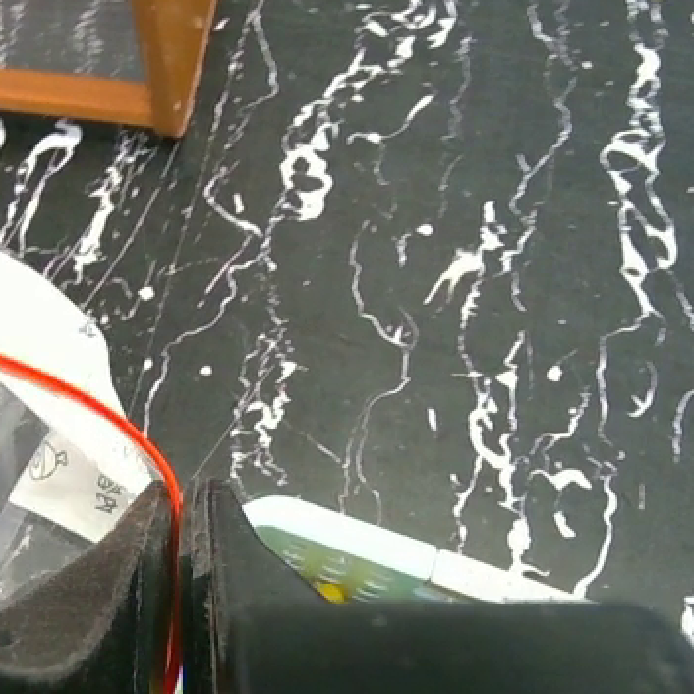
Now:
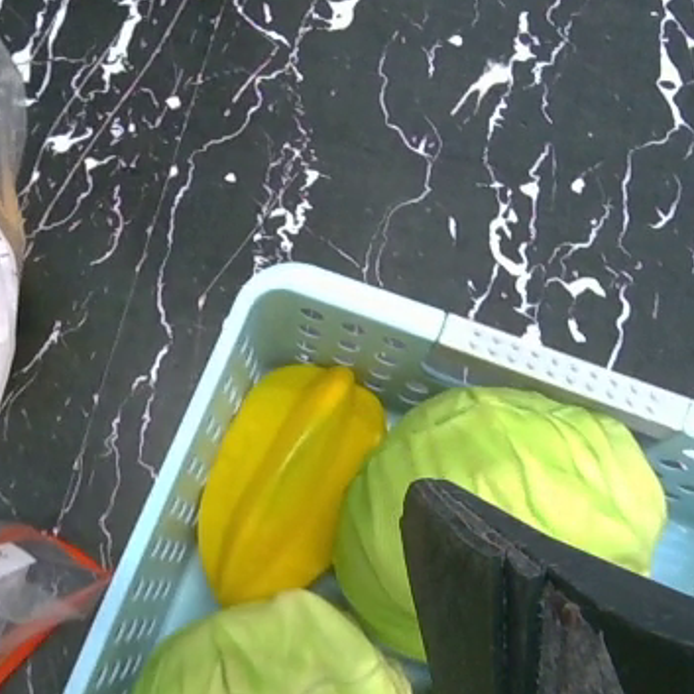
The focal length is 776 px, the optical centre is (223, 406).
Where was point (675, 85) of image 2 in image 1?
[640, 272]
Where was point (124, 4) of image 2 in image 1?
[96, 195]
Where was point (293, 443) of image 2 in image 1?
hidden
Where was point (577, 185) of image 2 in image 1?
[553, 374]
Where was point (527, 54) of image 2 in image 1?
[495, 242]
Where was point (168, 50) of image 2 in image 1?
[140, 240]
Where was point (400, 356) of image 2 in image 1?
[389, 583]
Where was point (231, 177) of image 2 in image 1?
[206, 370]
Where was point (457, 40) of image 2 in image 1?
[426, 229]
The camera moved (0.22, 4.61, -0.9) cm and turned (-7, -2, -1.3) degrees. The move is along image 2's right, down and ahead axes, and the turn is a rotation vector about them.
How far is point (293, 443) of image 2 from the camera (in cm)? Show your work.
Same point in image 1: hidden, so can't triangulate
Estimated depth ≈ 26.7 cm
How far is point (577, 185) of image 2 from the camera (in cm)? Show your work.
Same point in image 1: (553, 374)
Lens distortion: small
With the camera's turn undone = (553, 374) rotated by (7, 2, 1.3) degrees = (592, 285)
Parallax in y = 285 − 185 = 100 px
Pixels from centre = 285 − 406 = -121 px
Depth = (focal length × move down − pixels from centre × move ahead) ÷ parallax = (776 × 4.61 − (-121) × (-0.9)) ÷ 100 = (3577.36 − 108.9) ÷ 100 = 3468.46 ÷ 100 = 34.7 cm
